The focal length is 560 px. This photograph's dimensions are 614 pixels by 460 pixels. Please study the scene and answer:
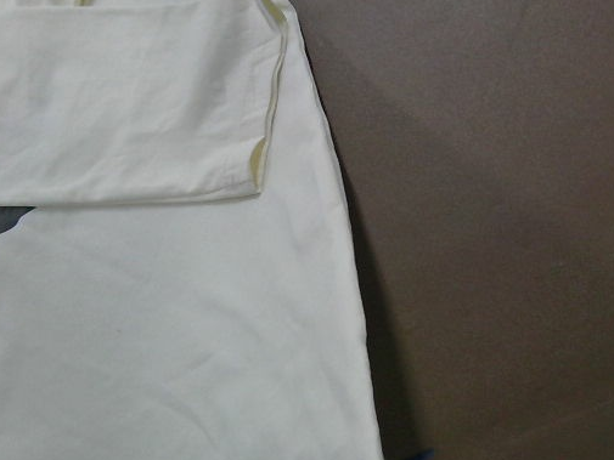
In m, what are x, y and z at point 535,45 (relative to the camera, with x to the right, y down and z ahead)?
(0.110, -0.089, 0.266)

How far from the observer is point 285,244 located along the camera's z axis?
290 millimetres

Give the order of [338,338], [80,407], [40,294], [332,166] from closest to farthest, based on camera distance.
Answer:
[338,338] → [332,166] → [80,407] → [40,294]

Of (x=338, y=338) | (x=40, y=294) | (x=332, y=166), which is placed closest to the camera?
(x=338, y=338)

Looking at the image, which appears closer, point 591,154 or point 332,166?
point 591,154

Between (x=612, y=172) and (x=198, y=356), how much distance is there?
0.22 meters

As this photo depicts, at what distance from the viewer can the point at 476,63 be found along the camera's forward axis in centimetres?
27.5

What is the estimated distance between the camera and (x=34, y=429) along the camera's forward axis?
0.32m

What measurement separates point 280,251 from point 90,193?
0.435 feet

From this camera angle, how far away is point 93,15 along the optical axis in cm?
36.6

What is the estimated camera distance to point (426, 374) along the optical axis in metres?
0.26

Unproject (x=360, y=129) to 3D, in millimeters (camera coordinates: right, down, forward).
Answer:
(28, -52, 290)

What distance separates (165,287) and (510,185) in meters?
0.19

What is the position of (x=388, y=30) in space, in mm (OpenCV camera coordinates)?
(43, -105, 294)

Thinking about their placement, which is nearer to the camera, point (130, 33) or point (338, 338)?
point (338, 338)

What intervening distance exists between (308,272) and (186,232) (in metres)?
0.08

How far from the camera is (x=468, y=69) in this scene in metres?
0.28

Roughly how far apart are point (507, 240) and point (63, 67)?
0.29 meters

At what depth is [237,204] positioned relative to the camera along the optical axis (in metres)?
0.31

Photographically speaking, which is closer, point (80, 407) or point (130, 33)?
point (80, 407)

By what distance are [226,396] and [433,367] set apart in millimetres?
105

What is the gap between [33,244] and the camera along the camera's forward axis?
0.35 meters

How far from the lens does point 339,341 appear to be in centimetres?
24.1
